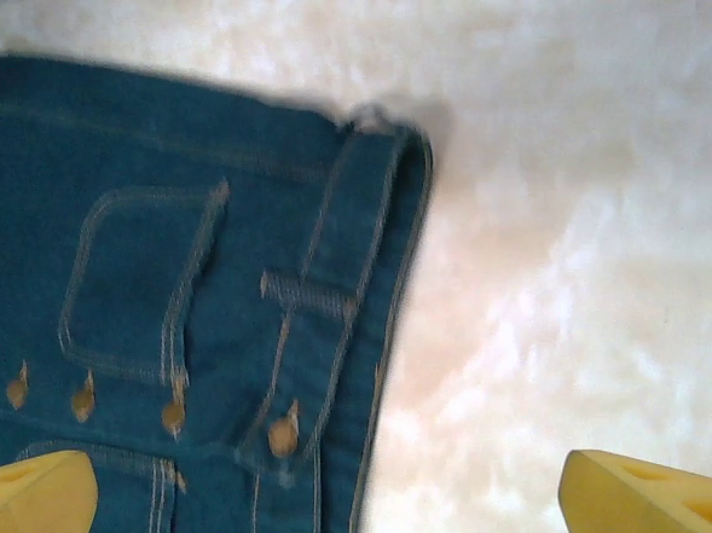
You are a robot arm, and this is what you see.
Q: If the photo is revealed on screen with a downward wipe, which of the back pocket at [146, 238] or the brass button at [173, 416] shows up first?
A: the back pocket
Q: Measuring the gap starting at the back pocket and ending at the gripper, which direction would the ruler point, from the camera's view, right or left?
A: right
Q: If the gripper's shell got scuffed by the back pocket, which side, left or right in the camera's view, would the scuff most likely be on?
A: left
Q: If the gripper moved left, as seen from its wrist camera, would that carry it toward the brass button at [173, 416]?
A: yes
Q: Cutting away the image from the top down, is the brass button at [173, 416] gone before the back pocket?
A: no
